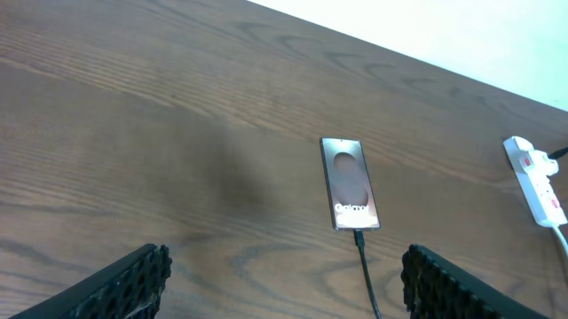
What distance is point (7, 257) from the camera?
29.8 cm

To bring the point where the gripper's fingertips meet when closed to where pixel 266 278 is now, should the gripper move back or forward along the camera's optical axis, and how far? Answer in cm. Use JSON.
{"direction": "forward", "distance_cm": 27.0}

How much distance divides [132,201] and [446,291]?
372mm

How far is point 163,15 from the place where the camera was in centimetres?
54.1

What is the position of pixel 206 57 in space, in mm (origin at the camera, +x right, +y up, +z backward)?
(-145, 187, -521)

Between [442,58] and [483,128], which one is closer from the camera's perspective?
[483,128]

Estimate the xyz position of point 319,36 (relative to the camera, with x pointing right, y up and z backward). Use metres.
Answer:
(0.076, 0.282, -0.657)

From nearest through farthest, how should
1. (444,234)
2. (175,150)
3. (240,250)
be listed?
(240,250), (175,150), (444,234)

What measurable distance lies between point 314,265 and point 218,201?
0.157 meters

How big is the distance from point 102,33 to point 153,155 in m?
0.253

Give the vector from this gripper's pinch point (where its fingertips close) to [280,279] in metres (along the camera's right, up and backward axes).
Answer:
(-0.006, -0.120, -0.275)

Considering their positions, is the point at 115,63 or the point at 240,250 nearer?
the point at 240,250

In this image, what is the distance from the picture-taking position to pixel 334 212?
0.439 m

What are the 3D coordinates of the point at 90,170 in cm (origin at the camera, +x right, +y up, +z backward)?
(-25.0, -1.3, -36.5)

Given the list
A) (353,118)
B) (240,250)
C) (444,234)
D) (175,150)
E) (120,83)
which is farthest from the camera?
(353,118)

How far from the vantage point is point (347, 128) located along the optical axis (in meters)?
0.540

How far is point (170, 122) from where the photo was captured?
434 mm

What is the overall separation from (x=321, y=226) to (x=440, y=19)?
560 mm

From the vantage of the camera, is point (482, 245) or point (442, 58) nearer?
point (482, 245)

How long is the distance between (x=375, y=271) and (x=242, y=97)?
0.350m

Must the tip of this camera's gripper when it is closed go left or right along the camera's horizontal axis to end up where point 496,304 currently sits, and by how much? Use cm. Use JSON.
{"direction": "right", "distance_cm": 4.6}

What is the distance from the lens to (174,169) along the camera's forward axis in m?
0.399

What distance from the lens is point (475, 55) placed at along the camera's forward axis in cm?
72.0

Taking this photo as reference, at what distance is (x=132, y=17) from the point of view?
0.516 metres

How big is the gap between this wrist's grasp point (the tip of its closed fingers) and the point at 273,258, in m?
0.301

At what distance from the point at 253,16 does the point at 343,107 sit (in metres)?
0.283

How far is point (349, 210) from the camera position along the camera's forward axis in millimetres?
448
